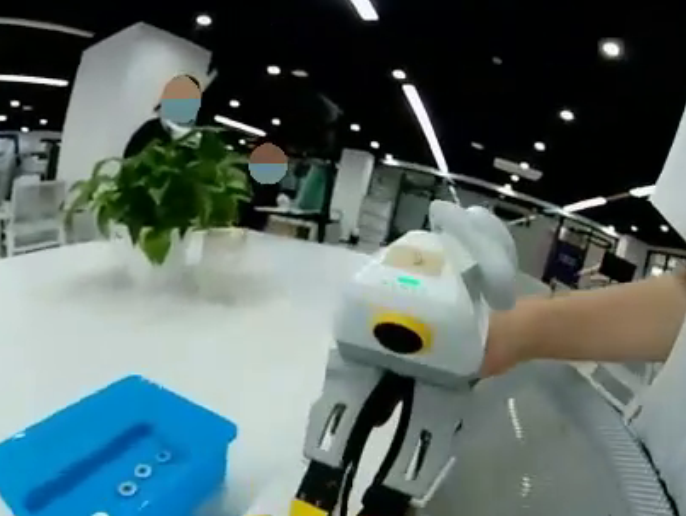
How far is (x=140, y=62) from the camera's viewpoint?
8.284ft

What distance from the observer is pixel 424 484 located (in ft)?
0.468

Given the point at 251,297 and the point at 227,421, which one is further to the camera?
the point at 251,297

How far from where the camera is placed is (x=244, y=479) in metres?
0.240

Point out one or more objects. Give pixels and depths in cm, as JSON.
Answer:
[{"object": "container", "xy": [113, 472], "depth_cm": 20.0}, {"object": "potted plant", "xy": [164, 191], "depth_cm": 57.0}]

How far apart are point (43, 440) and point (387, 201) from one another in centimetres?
559.6

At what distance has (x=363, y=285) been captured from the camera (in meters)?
0.147

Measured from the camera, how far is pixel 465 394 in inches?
6.62

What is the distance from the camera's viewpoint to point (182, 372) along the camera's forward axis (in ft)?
1.261

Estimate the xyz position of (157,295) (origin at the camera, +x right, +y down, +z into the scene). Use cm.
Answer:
(-35.5, 5.8, 62.5)

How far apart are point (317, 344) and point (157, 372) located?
255 mm

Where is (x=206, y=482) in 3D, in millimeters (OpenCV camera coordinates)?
(-97, 156, 205)

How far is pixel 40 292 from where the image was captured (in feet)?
1.719

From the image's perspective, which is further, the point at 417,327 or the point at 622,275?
the point at 622,275

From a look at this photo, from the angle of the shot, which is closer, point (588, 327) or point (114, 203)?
point (588, 327)

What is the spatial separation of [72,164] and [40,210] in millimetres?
1081

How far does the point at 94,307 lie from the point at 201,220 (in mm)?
255

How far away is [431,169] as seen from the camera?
5.411 meters
